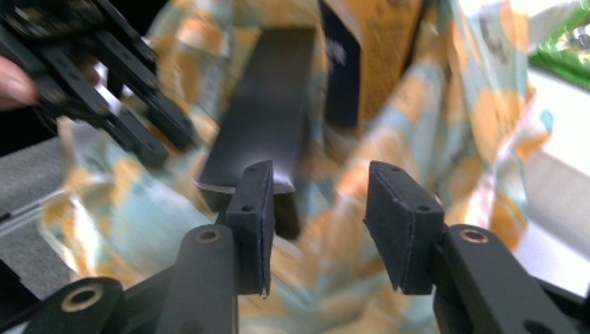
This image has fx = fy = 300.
The scene depth at point 390,48 is 0.145 metres.
Between point 137,64 and point 67,100, the one that comes first in depth is point 67,100.
Point 561,221 sits 0.165 metres from the camera.
The estimated depth of point 537,192 from the camera is 0.169 metres.
Of point 349,103 and point 554,81, the shallower in depth is point 349,103.
Between point 349,103 and point 390,48, the distance is 0.038 metres.
